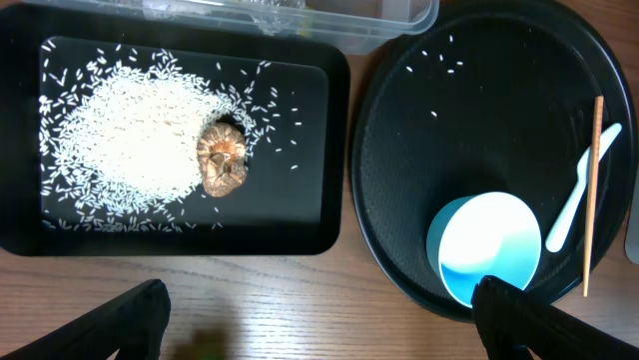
Prompt: Distance from the jaw tips to the shallow black rectangular tray seen at [281, 213] along the approach axis? Answer in inches. No need to be exact.
Response: 8 in ahead.

Prompt: how far is the cup seen at [484, 235] in front of gripper along the direction its pointing
Answer in inches. No need to be exact.
Response: About 9 in along the axis.

Prompt: Which side would I find the cup seen at [484, 235] on relative to my fingers, left or right?
Response: I'm going with right.

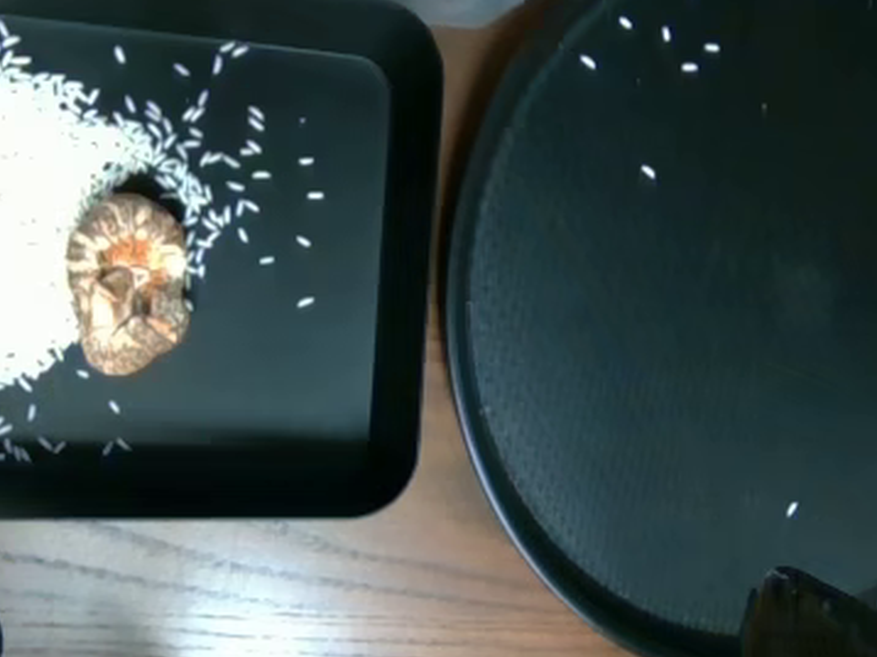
Prompt: Distance from the jaw tips to the shallow black rectangular tray seen at [273, 415] along the approach axis? Answer in inches. No need to be exact.
Response: 8 in ahead.

Prompt: Which side would I find the shallow black rectangular tray seen at [273, 415] on relative to my fingers, left or right?
Response: I'm going with left.

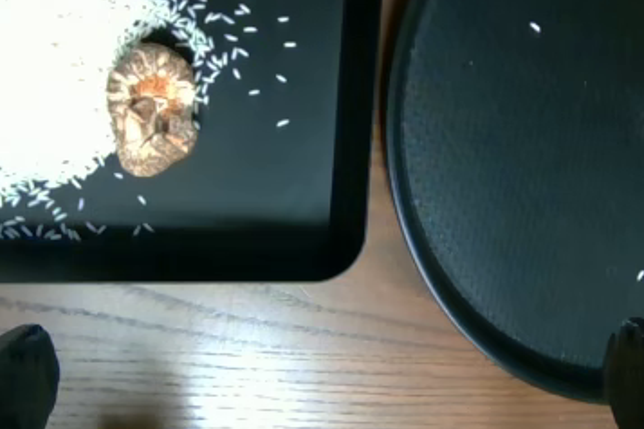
Prompt: Distance from the jaw tips to the shallow black rectangular tray seen at [258, 208] along the approach axis? Answer in inches. No need to be exact.
Response: 8 in ahead.

Prompt: Which side would I find the shallow black rectangular tray seen at [258, 208] on relative to my fingers, left or right?
Response: I'm going with left.

